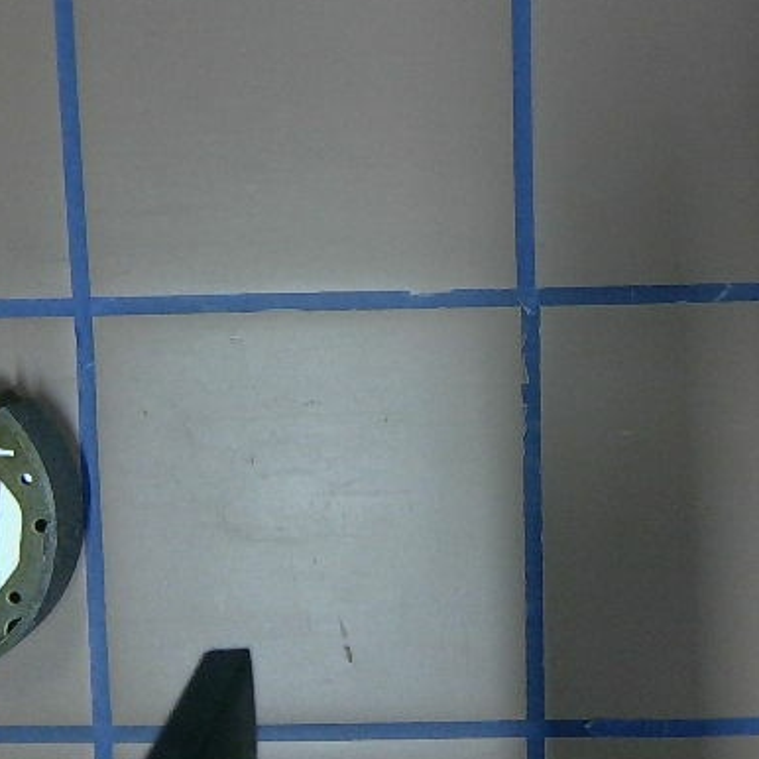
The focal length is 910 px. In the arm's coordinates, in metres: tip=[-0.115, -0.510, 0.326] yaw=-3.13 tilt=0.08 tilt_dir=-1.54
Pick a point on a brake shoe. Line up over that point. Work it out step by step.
Brake shoe: pixel (18, 539)
Where the gripper would land: (486, 424)
Gap right in the picture ≈ -0.250 m
Gap up in the picture ≈ -0.055 m
Picture right, in the arm's axes = (cos(yaw), sin(yaw)) = (cos(-3.13), sin(-3.13)) = (-1.000, -0.012)
Picture up, in the arm's axes = (-sin(yaw), cos(yaw)) = (0.012, -1.000)
Move = gap right × picture right + gap up × picture up = -0.250 × (-1.000, -0.012) + (-0.055) × (0.012, -1.000) = (0.249, 0.058) m
Target = tip + move = (-0.115, -0.510) + (0.249, 0.058) = (0.134, -0.452) m
Length of the move = √(0.249² + 0.058²) = 0.256 m
Lined up before the move (within 0.02 m)? 0.256 ≥ 0.02, so no
